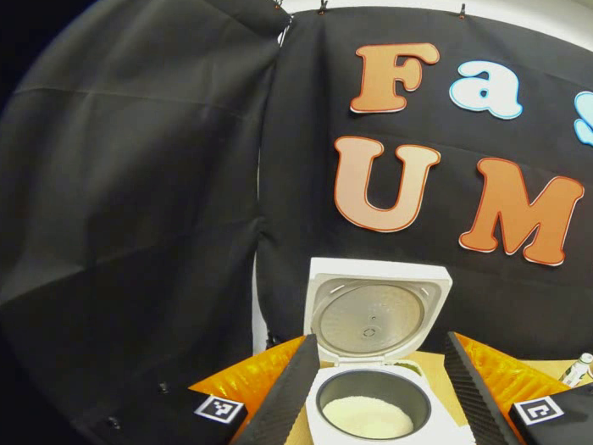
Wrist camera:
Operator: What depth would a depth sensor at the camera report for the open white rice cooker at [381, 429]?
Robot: ~14.1 inches
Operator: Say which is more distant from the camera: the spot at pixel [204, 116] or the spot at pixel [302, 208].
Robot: the spot at pixel [302, 208]
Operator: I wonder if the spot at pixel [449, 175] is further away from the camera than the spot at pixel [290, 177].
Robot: no
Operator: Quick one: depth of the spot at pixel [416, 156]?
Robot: ~26.9 inches
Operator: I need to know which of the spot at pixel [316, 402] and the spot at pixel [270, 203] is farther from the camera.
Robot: the spot at pixel [270, 203]
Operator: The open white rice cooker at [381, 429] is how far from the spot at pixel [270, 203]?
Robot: ~32.4 inches
